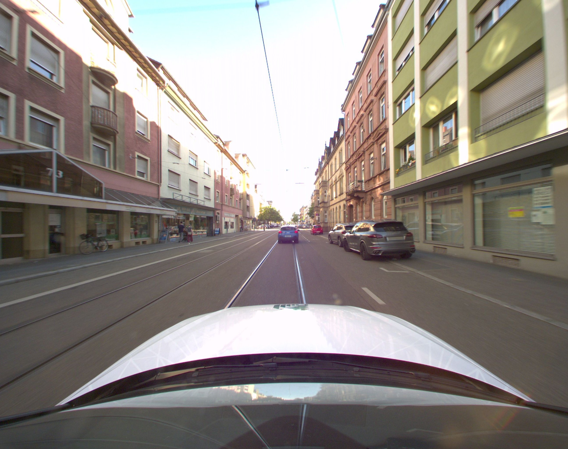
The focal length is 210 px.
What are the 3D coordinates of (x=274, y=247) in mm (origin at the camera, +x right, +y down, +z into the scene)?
(-893, 1631, 14608)

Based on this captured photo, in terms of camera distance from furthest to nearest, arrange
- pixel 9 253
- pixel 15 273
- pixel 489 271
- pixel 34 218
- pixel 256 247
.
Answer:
pixel 256 247 > pixel 34 218 > pixel 9 253 > pixel 15 273 > pixel 489 271

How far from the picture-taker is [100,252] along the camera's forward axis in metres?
12.0

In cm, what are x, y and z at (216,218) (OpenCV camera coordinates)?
(-1045, -67, 3101)

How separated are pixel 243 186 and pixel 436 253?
43778mm

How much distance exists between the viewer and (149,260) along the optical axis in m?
9.81

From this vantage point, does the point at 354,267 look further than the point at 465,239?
No

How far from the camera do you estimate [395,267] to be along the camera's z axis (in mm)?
7478

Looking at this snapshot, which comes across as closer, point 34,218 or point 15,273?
point 15,273

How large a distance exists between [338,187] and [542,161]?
24.9m

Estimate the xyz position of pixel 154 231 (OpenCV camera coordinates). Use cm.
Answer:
(-1085, 68, 1727)

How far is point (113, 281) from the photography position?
19.5 feet

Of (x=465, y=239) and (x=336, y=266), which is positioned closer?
(x=336, y=266)

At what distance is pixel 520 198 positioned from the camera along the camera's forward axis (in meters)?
6.88

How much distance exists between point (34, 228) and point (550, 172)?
61.4 ft

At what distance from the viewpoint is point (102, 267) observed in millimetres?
8327

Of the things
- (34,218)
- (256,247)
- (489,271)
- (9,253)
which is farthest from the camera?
(256,247)

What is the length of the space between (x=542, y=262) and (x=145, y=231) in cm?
2191

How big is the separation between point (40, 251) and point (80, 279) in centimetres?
609

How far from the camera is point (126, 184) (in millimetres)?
14321

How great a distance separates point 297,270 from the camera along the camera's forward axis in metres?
7.30

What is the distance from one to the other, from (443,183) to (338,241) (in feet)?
23.2

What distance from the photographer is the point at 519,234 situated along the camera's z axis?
6875 millimetres
